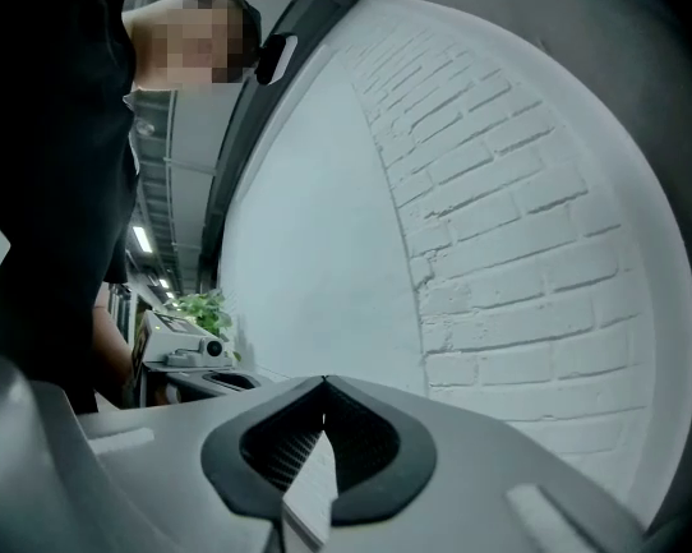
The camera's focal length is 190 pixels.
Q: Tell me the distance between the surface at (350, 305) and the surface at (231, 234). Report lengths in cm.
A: approximately 221.0 centimetres
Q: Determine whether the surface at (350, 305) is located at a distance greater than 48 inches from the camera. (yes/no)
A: no
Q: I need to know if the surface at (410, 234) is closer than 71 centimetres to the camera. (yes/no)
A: yes
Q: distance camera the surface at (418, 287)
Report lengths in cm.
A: approximately 37.4 centimetres
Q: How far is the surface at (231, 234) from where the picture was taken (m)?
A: approximately 2.106 metres
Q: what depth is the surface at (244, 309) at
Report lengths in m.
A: approximately 1.317 metres
